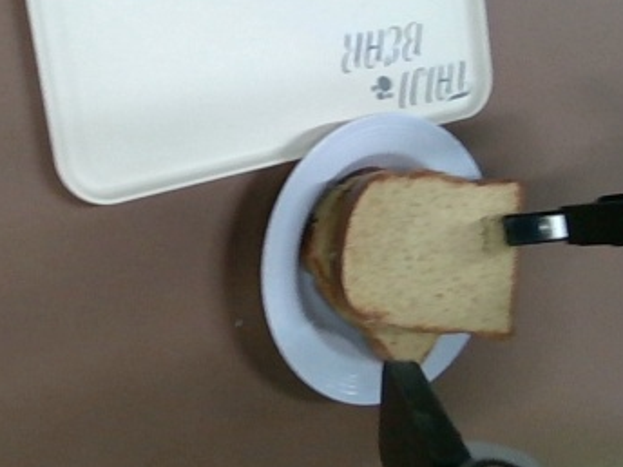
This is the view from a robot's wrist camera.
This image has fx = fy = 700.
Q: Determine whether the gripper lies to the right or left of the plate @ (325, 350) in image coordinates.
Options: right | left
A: left
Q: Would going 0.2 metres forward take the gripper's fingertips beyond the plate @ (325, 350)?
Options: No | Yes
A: No
